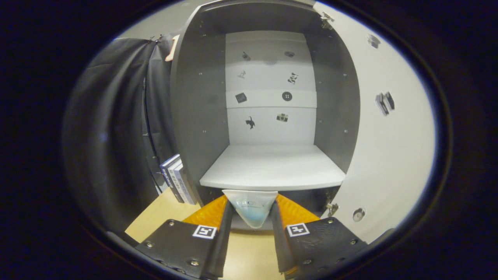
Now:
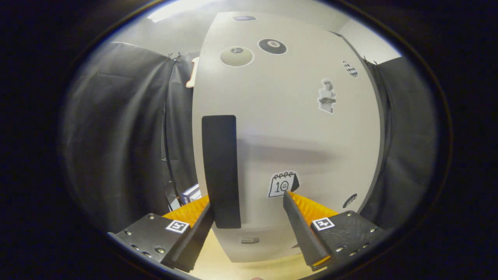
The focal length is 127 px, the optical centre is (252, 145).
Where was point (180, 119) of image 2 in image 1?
[159, 92]
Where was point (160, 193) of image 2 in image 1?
[145, 171]
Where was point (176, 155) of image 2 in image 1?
[156, 129]
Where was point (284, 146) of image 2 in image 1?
moved
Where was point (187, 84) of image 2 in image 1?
[166, 59]
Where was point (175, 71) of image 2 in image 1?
[156, 50]
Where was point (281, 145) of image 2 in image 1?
moved
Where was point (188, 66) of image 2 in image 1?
[168, 44]
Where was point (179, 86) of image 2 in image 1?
[159, 62]
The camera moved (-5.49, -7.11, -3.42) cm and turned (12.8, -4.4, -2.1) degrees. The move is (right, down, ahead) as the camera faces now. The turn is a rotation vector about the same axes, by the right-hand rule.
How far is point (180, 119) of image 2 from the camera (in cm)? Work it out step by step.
Match in image 1: (159, 92)
Lens distortion: too large to triangulate
Estimated depth ≈ 72.4 cm
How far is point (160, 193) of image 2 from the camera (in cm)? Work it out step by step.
Match in image 1: (145, 171)
Lens distortion: too large to triangulate
Estimated depth ≈ 67.8 cm
